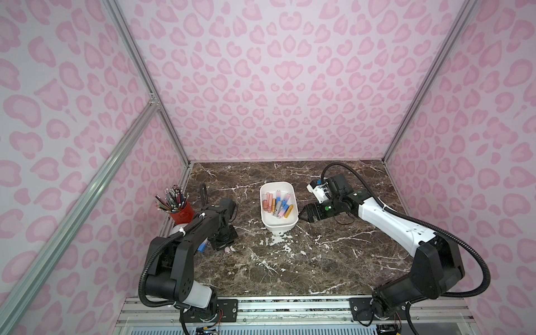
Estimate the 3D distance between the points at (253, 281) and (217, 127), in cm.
76.5
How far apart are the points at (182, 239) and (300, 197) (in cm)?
67.9
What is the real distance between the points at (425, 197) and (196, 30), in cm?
120.0
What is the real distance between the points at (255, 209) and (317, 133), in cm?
52.7
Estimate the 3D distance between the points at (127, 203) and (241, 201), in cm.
47.0
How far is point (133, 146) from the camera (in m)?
0.78
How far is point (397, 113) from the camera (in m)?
1.05
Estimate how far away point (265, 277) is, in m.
0.83
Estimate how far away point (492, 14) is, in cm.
65.8
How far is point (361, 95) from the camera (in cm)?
97.6
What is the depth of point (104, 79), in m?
0.69
